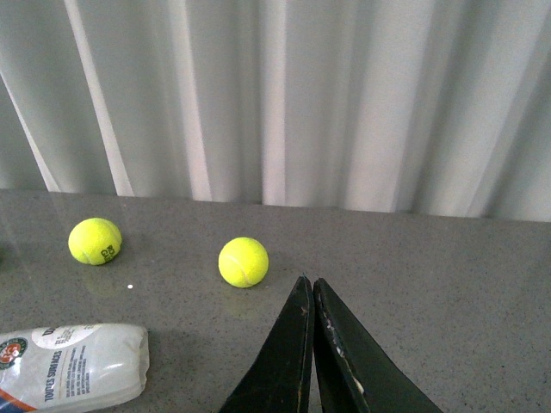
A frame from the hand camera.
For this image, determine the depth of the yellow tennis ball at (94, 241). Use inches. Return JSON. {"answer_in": 18.9}
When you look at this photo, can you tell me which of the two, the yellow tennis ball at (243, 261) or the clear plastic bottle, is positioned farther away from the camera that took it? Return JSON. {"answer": "yellow tennis ball"}
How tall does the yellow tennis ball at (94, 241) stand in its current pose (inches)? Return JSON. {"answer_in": 2.5}
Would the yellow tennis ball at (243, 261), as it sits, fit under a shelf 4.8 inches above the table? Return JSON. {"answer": true}
